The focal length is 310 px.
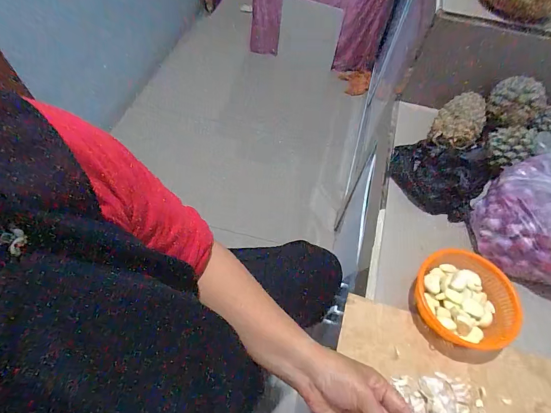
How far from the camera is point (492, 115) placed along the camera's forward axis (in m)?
0.588

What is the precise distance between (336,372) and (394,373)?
132mm

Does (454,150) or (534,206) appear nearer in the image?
(534,206)

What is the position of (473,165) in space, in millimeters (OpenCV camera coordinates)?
(360, -75, 571)

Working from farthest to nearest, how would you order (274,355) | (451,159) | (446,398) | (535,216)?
1. (451,159)
2. (535,216)
3. (446,398)
4. (274,355)

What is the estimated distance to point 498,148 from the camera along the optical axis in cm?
57.3

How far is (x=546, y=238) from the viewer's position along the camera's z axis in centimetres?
44.7

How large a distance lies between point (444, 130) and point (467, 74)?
17.0 centimetres

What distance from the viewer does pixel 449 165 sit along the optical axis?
578 mm

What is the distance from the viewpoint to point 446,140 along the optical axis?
588mm

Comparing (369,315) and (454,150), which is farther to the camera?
(454,150)

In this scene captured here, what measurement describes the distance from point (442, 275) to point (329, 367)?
0.253m

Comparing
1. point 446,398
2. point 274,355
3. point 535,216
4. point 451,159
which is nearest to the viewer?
point 274,355

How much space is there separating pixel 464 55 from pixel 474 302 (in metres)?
0.487

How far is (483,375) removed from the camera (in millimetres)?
420

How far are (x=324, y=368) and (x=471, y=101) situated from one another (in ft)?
1.899

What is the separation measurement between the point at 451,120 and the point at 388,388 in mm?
484

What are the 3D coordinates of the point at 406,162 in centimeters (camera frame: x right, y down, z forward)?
(25.2, -8.5, 60.3)

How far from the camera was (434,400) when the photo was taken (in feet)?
1.298

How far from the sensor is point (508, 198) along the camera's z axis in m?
0.480

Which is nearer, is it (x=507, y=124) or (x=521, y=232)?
(x=521, y=232)

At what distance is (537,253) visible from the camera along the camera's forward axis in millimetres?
456

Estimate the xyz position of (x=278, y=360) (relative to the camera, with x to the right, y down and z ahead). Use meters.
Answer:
(0.003, 0.173, 0.353)
